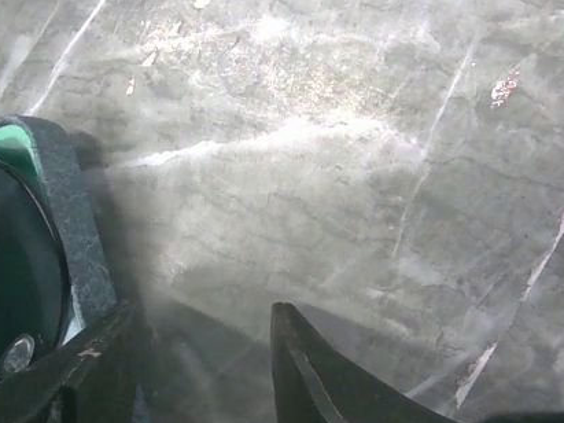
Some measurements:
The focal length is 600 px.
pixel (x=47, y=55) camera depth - 16 cm
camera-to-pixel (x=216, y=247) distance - 16 cm
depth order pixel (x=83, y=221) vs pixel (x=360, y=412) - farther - pixel (x=83, y=221)
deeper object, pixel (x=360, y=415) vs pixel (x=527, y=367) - pixel (x=527, y=367)
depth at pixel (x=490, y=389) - 14 cm
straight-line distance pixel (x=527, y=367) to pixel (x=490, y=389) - 1 cm
